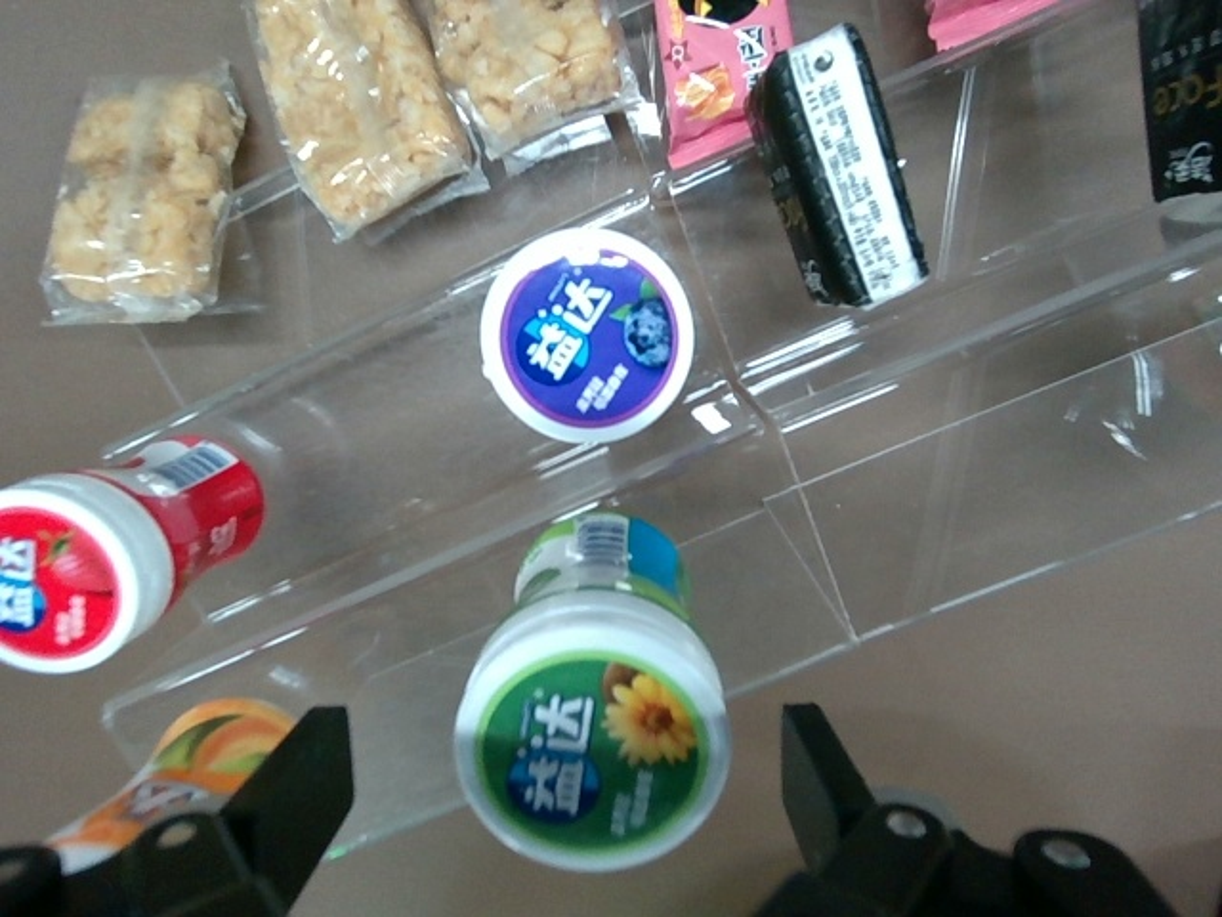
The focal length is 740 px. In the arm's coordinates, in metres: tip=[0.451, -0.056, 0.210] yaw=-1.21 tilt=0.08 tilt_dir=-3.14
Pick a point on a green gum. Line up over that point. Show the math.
Green gum: pixel (594, 723)
Going straight down, the gripper lands at: (573, 712)
Gap right in the image ≈ 0.005 m
Gap up in the image ≈ 0.005 m
Image right, in the arm's axes = (cos(yaw), sin(yaw)) = (cos(-1.21), sin(-1.21)) = (0.353, -0.936)
Image up, in the arm's axes = (-sin(yaw), cos(yaw)) = (0.936, 0.353)
Move = gap right * image right + gap up * image up = 0.005 * (0.353, -0.936) + 0.005 * (0.936, 0.353) = (0.006, -0.003) m
Target = tip + move = (0.451, -0.056) + (0.006, -0.003) = (0.457, -0.059) m
Length of the move = sqrt(0.006^2 + (-0.003)^2) = 0.007 m
Lined up already (within 0.02 m)? 0.007 < 0.02, so yes
